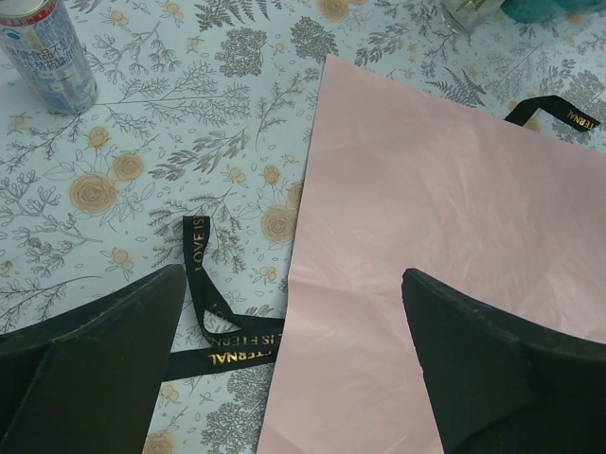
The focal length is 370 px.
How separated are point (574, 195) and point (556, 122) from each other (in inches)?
4.39

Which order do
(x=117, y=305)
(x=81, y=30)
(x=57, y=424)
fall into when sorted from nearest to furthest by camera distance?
(x=57, y=424) → (x=117, y=305) → (x=81, y=30)

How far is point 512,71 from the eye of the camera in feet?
1.748

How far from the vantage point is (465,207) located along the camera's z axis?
1.535 ft

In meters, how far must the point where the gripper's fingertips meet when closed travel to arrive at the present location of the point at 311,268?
0.244

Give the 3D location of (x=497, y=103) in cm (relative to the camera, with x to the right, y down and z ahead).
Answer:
(28.2, -17.7, 51.4)

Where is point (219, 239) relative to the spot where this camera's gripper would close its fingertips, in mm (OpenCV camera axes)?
(-75, -9, 225)

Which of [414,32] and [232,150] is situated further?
[414,32]

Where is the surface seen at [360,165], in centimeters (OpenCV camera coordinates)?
(7.5, -7.6, 43.3)

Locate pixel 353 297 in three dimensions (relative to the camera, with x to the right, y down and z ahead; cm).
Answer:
(6.3, 7.2, 40.2)

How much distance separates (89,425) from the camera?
82mm

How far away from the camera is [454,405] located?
101mm

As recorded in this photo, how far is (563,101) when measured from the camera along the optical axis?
1.751ft

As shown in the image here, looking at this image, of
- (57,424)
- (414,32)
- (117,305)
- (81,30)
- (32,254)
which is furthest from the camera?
(414,32)

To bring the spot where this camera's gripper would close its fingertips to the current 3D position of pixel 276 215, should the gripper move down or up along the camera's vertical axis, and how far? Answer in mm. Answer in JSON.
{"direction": "up", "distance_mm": 34}

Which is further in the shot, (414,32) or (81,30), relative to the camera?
(414,32)

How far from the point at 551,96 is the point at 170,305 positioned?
612 mm

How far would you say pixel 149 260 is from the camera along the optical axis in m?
0.352

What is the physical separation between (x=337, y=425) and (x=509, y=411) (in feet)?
1.104

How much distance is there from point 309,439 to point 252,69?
39.4 cm

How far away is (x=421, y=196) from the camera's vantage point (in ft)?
1.480

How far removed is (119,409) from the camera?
0.096 meters

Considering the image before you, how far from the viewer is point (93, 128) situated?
14.02 inches

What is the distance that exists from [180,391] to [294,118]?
0.305m

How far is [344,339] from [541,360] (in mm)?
337

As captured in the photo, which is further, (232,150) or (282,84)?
(282,84)

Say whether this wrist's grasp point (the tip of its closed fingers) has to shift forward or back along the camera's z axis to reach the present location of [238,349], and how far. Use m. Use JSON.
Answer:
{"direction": "forward", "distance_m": 0.195}
